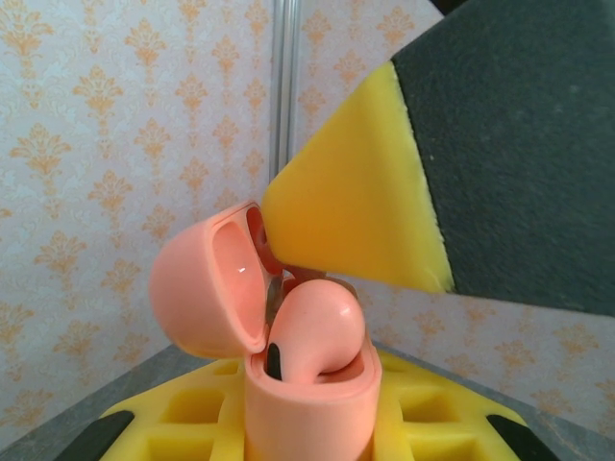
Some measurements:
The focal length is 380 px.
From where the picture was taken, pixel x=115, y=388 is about 54.8 cm away.
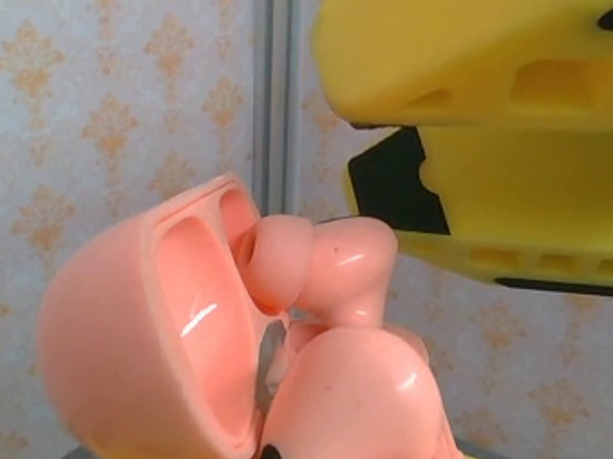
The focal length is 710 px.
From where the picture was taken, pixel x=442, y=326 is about 73.3 cm away.
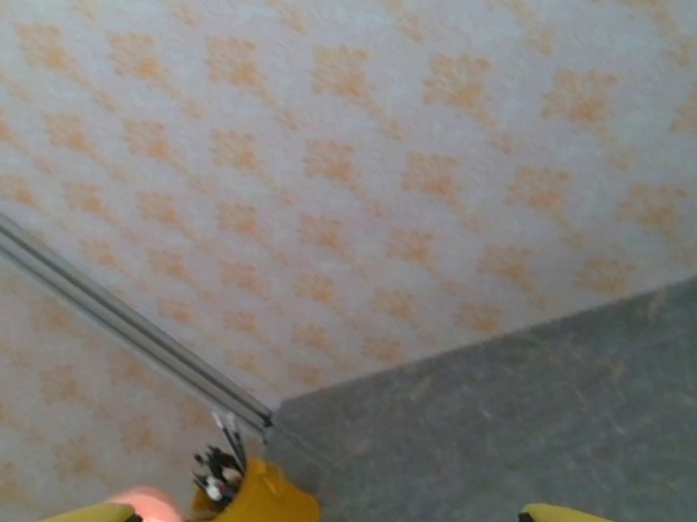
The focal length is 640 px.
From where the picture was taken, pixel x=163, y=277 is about 80.1 cm away.
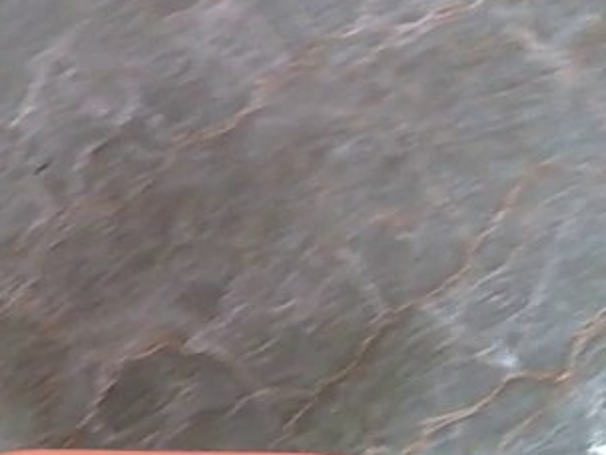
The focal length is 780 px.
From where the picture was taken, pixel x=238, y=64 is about 11.8 cm away.
